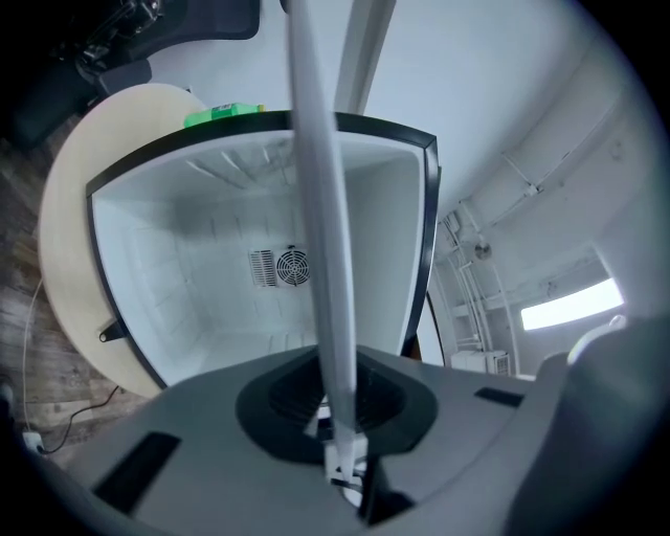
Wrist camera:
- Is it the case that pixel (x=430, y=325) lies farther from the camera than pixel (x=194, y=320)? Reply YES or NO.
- NO
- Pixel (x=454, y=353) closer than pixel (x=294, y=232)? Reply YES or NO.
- NO
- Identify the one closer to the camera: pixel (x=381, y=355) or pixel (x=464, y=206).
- pixel (x=381, y=355)
